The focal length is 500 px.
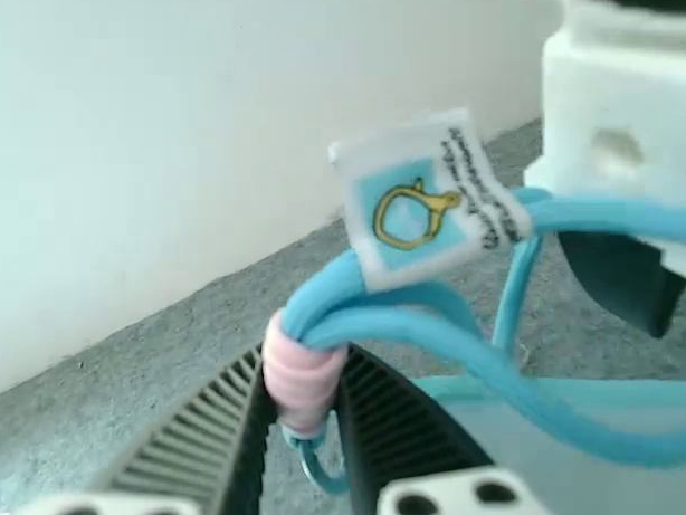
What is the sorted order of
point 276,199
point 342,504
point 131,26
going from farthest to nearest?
point 276,199 > point 131,26 > point 342,504

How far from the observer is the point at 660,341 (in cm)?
24.3

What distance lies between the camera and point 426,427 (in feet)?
0.30

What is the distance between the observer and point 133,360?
0.43 meters

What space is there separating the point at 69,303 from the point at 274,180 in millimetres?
228

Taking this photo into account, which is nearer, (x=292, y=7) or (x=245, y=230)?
(x=292, y=7)

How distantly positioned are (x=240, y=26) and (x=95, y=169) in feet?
0.55

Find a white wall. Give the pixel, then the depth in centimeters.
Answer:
[152, 132], 41.4 centimeters

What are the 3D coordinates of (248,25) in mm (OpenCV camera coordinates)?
(-72, -178, 387)

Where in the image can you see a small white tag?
[425, 199]

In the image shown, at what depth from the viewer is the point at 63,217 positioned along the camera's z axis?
1.431 ft

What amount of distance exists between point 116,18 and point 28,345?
1.046ft

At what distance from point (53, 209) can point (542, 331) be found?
39.7 cm

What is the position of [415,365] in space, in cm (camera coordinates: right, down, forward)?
(4.2, 6.3, 29.4)

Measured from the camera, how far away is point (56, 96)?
386 millimetres

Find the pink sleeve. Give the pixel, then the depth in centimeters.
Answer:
[302, 371], 10.1 centimeters

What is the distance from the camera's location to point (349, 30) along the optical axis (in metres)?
0.40

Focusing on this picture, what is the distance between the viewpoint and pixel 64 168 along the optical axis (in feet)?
1.36

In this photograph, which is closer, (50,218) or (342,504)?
(342,504)

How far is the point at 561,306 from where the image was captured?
0.28 meters
